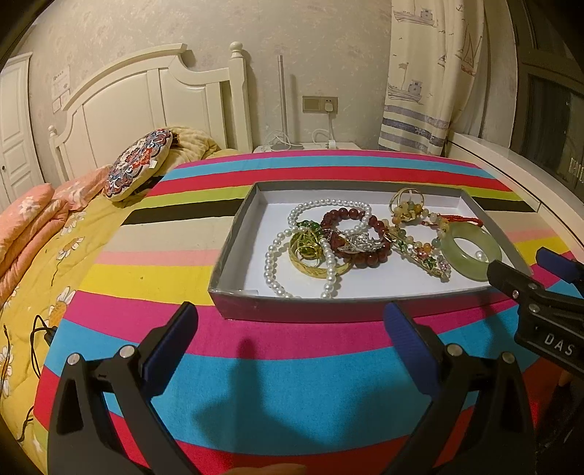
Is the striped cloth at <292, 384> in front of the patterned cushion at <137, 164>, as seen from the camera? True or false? true
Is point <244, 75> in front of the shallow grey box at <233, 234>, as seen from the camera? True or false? false
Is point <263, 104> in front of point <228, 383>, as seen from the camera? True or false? false
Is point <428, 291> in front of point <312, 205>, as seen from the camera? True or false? true
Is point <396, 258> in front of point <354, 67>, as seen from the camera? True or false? true
